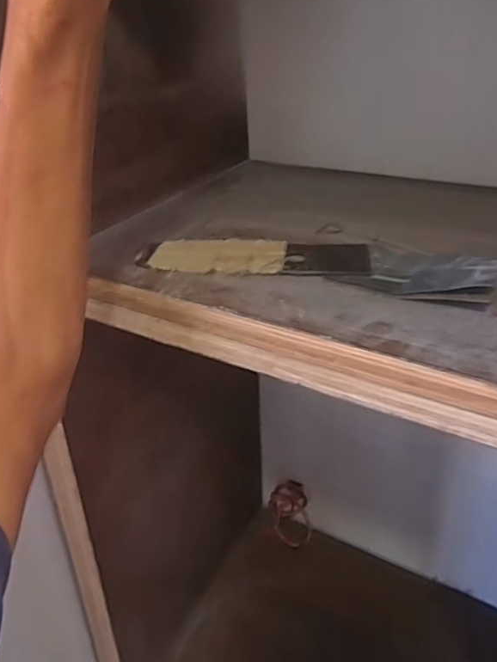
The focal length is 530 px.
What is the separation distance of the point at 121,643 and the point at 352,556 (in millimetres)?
353

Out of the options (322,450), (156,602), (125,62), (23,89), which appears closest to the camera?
(23,89)

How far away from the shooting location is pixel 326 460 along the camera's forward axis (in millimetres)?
863

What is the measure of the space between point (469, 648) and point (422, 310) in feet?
2.101

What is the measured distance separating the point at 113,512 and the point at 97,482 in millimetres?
62

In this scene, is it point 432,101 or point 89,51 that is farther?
point 432,101

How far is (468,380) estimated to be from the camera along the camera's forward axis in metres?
0.276

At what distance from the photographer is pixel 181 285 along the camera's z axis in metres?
0.369

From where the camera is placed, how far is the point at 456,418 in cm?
29.0

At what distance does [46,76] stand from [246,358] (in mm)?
201

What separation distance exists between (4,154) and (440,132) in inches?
16.90

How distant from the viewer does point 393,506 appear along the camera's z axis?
0.810 meters

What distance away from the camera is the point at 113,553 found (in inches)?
24.21

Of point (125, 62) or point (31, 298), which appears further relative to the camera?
point (125, 62)

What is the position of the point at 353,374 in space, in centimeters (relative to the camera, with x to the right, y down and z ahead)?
(6.0, 2.3, 31.0)

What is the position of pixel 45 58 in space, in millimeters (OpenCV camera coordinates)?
(-87, -116, 213)

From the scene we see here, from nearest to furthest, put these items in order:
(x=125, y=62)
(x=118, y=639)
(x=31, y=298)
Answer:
1. (x=31, y=298)
2. (x=125, y=62)
3. (x=118, y=639)

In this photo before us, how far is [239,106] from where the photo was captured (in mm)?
568

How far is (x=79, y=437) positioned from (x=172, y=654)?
41.8cm

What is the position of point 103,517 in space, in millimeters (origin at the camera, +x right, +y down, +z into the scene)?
(-145, 182, 566)

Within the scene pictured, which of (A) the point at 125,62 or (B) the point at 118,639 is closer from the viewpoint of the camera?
(A) the point at 125,62

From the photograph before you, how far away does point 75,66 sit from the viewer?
0.222 meters

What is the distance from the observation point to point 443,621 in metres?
0.784
